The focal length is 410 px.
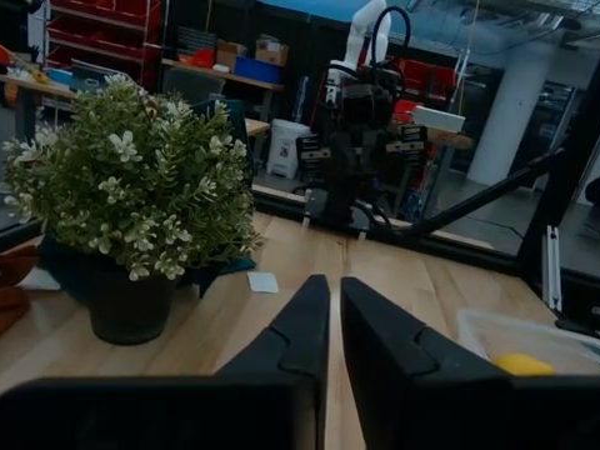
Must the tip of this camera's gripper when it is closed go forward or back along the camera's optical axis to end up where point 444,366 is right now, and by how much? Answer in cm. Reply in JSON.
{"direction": "back", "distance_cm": 4.9}

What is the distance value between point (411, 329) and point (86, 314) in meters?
0.393

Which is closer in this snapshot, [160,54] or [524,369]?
[524,369]

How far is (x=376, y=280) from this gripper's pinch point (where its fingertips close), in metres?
0.527

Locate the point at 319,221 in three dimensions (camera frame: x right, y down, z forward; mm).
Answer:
(38, -6, 795)

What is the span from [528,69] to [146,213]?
5655 millimetres

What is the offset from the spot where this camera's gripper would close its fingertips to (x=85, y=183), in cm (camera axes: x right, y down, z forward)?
(-16.0, -5.0, 17.3)

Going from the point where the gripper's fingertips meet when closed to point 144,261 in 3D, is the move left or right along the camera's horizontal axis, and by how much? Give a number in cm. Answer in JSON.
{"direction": "left", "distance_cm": 11.3}

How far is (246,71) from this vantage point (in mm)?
4758

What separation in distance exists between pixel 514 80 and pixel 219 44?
3.555 metres

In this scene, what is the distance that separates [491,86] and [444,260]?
4.946m

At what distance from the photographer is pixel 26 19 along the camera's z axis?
3.189m

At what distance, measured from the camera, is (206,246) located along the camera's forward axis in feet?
1.021

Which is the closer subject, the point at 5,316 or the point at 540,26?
the point at 5,316

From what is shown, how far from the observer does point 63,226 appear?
0.263 metres

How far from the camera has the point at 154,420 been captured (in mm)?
36

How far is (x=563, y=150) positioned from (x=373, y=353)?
80.4 cm

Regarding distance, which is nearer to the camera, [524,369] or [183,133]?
[183,133]

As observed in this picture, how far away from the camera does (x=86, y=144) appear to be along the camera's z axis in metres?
0.285

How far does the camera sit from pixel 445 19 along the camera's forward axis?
482.7 centimetres

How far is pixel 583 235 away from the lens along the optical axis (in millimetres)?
4594

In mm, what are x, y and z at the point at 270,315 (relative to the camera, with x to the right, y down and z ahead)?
(-33, 103, 459)

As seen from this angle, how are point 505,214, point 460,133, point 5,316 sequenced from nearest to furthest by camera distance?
point 5,316
point 460,133
point 505,214

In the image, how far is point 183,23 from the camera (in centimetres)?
479.0

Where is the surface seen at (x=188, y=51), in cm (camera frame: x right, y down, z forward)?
(-134.0, -207.2, 484.4)

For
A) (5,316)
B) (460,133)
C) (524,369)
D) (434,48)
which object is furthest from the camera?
(434,48)

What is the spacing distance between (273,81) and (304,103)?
0.437 metres
